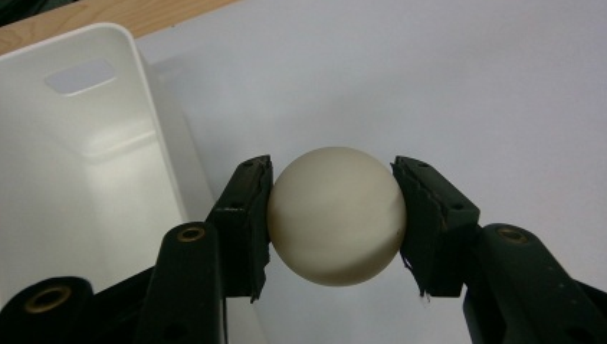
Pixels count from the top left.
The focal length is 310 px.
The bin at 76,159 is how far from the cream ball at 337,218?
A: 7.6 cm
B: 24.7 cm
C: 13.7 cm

B: 24.7 cm

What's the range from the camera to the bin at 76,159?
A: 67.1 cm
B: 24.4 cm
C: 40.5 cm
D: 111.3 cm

B: 24.4 cm

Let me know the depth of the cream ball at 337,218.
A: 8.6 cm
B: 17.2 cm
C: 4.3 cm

A: 8.6 cm

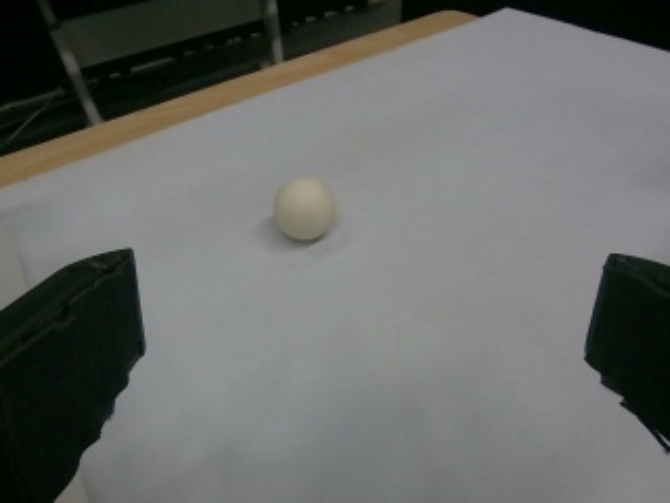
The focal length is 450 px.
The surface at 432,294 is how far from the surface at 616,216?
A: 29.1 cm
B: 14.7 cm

B: 14.7 cm

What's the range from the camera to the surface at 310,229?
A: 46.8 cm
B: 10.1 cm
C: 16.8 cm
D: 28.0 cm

D: 28.0 cm

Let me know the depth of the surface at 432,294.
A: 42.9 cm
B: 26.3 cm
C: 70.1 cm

B: 26.3 cm

